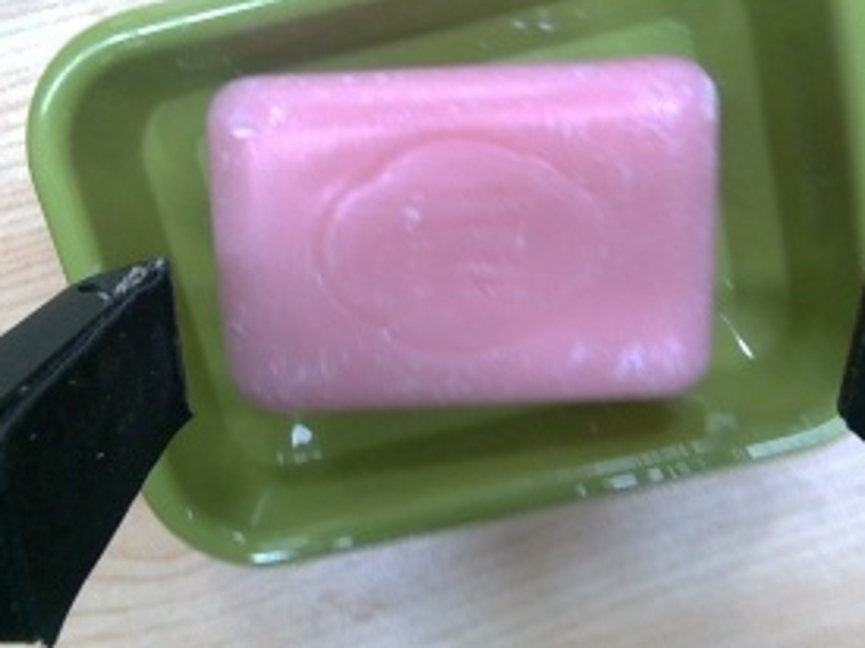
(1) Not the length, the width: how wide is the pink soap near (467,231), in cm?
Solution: 5.0 centimetres
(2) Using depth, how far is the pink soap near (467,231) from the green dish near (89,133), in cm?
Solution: 6.0 centimetres
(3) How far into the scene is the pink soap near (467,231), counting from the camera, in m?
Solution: 0.098 metres
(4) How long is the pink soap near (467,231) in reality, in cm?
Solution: 7.3 centimetres
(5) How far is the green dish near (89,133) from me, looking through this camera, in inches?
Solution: 4.1 inches
